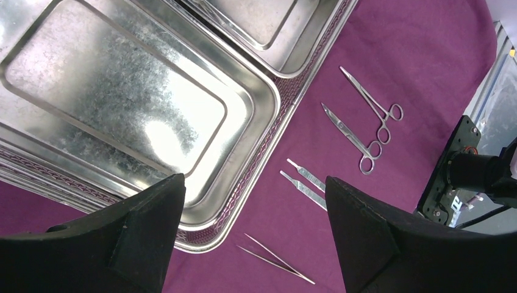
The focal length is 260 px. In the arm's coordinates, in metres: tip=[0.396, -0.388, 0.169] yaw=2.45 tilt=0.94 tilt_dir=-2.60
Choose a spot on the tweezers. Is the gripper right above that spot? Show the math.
Tweezers: pixel (288, 268)
Spot straight below the gripper: (200, 164)
Error right in the picture ≈ 0.115 m
Error up in the picture ≈ -0.137 m
Picture right, in the arm's axes = (cos(yaw), sin(yaw)) = (cos(2.45), sin(2.45)) = (-0.770, 0.638)
Picture up, in the arm's axes = (-sin(yaw), cos(yaw)) = (-0.638, -0.770)
Move = error right · picture right + error up · picture up = 0.115 · (-0.770, 0.638) + (-0.137) · (-0.638, -0.770) = (-0.001, 0.179) m
Target = tip + move = (0.396, -0.388) + (-0.001, 0.179) = (0.395, -0.209) m
Distance to move = √((-0.001)² + 0.179²) = 0.179 m
Lined up (within 0.02 m)? 0.179 ≥ 0.02, so no
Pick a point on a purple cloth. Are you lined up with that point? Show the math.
Purple cloth: pixel (413, 48)
Spot straight below the gripper: (200, 164)
Error right in the picture ≈ 0.334 m
Error up in the picture ≈ 0.174 m
Picture right, in the arm's axes = (cos(yaw), sin(yaw)) = (cos(2.45), sin(2.45)) = (-0.770, 0.638)
Picture up, in the arm's axes = (-sin(yaw), cos(yaw)) = (-0.638, -0.770)
Move = error right · picture right + error up · picture up = 0.334 · (-0.770, 0.638) + 0.174 · (-0.638, -0.770) = (-0.368, 0.079) m
Target = tip + move = (0.396, -0.388) + (-0.368, 0.079) = (0.028, -0.309) m
Distance to move = √((-0.368)² + 0.079²) = 0.376 m
Lined up (within 0.02 m)? 0.376 ≥ 0.02, so no
